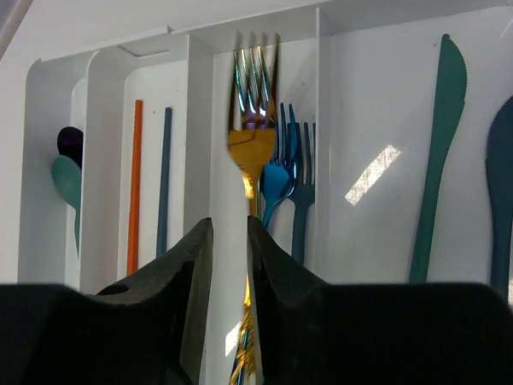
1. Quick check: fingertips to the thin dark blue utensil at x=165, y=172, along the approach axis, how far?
The thin dark blue utensil at x=165, y=172 is 8.2cm ahead.
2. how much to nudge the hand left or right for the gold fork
About 1.1cm right, I think.
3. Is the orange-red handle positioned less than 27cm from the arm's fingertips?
yes
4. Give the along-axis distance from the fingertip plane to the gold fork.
7.6cm more.
